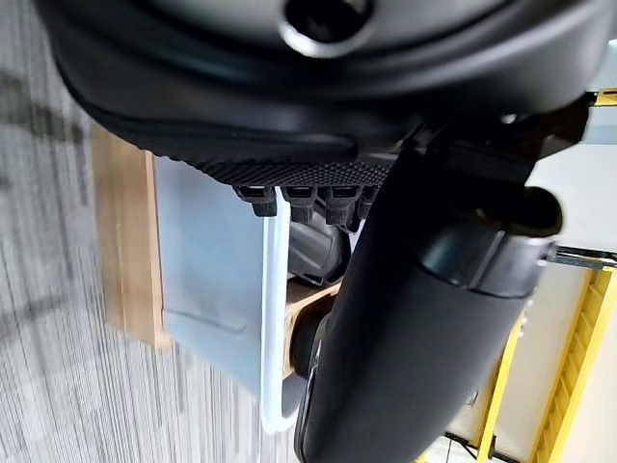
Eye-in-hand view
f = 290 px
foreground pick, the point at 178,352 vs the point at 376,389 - the point at 376,389
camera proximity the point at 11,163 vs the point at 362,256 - the point at 362,256
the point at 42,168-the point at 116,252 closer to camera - the point at 42,168
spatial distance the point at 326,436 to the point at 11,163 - 25.7 in
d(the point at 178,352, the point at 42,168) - 21.9 in
